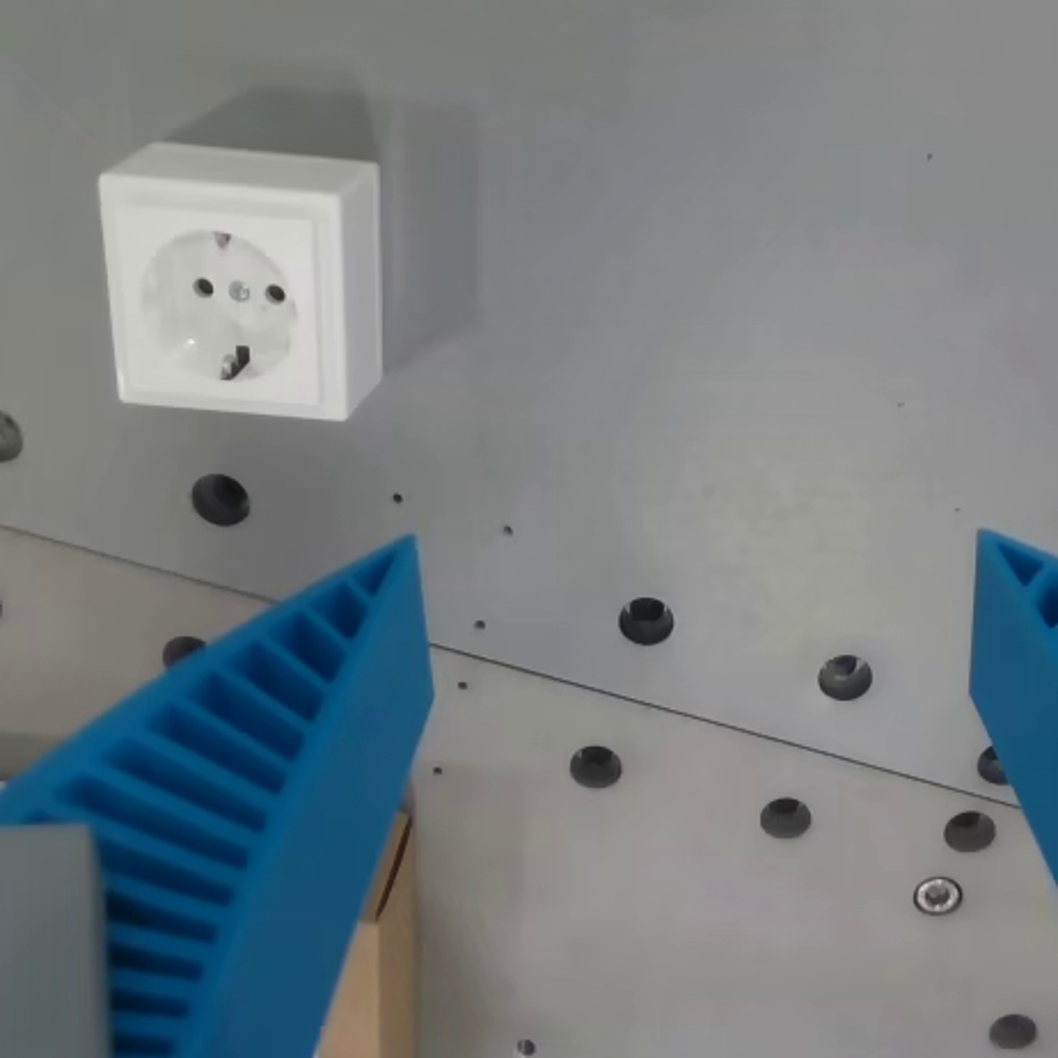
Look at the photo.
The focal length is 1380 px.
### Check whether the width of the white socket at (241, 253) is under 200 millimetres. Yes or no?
Yes

